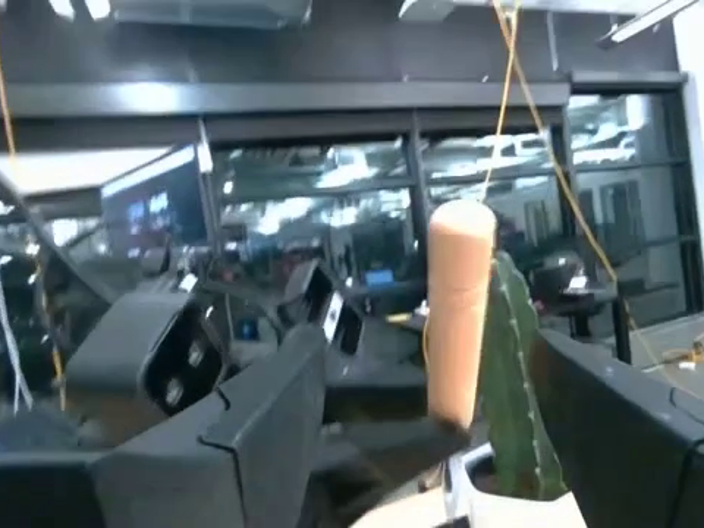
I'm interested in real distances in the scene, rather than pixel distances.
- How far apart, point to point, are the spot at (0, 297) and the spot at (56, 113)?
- Best guess: 1.15m.
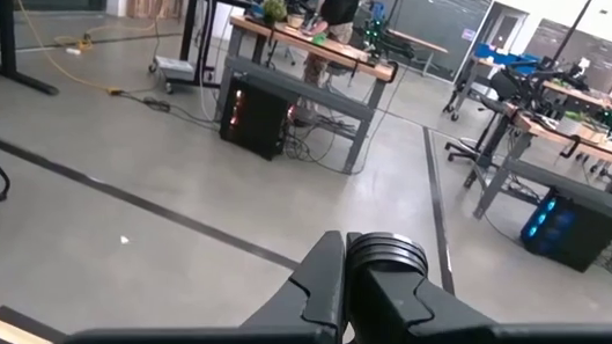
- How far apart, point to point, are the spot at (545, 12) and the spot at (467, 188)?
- Best guess: 2.54m.
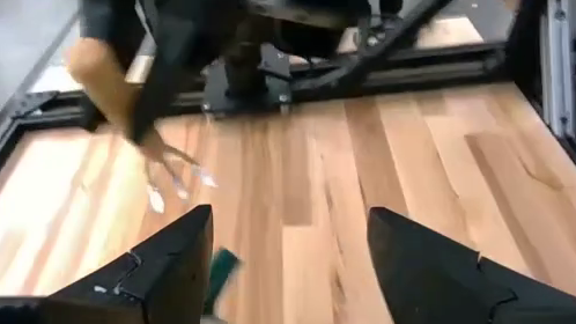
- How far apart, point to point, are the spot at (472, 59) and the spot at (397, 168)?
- Best guess: 0.23m.
